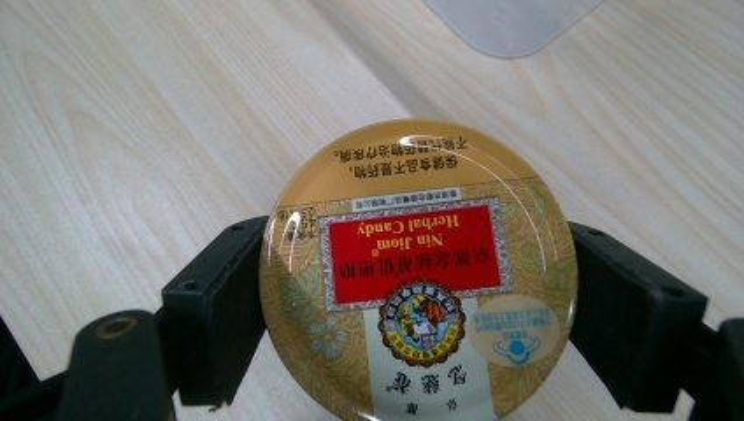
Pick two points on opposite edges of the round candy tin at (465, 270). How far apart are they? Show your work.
Physical size ≈ 6.5 cm
Opposite edges: (262, 270), (576, 270)
Size in pixels = 576 - 262 = 314 px
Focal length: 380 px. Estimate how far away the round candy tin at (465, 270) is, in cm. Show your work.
Depth = focal length · physical size / size in pixels = 380 · 6.5 / 314 = 7.9 cm
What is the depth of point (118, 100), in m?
0.180
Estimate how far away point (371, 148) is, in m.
0.081
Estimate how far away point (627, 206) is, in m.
0.170
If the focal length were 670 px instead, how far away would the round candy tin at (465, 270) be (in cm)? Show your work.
Depth = focal length · physical size / size in pixels = 670 · 6.5 / 314 = 13.9 cm
